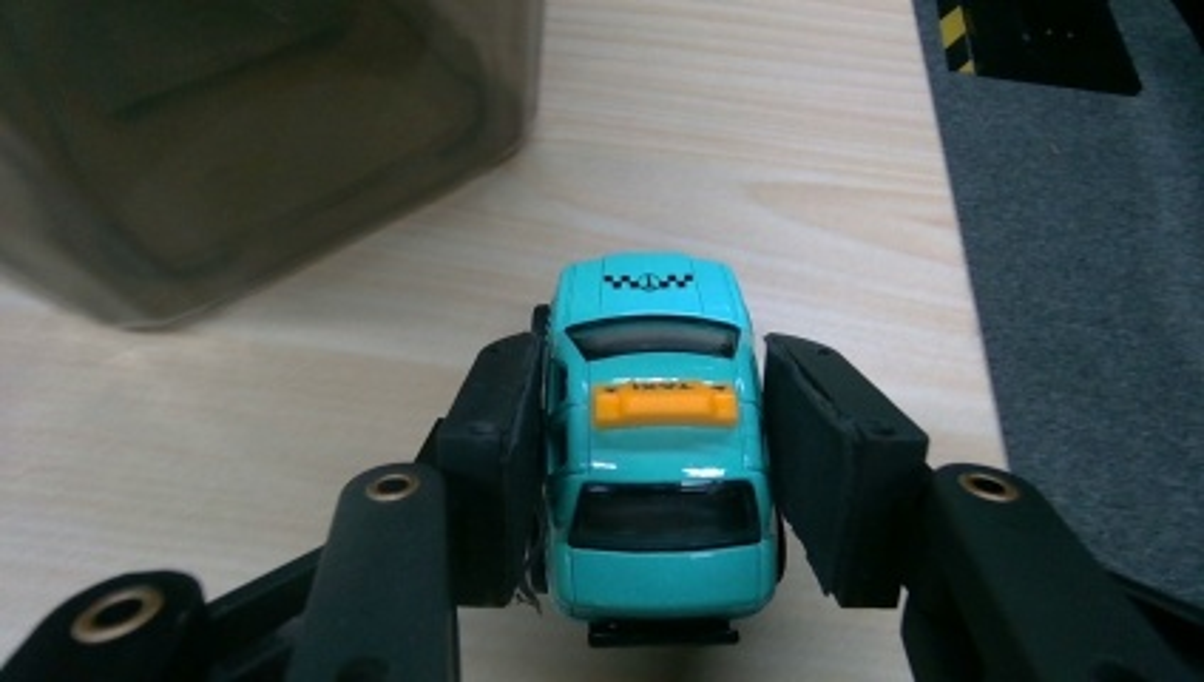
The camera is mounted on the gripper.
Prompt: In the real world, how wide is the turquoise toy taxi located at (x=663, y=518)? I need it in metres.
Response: 0.030 m.

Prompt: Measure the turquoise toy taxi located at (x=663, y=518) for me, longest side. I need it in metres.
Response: 0.055 m.

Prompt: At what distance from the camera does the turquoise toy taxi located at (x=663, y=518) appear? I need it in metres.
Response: 0.081 m.

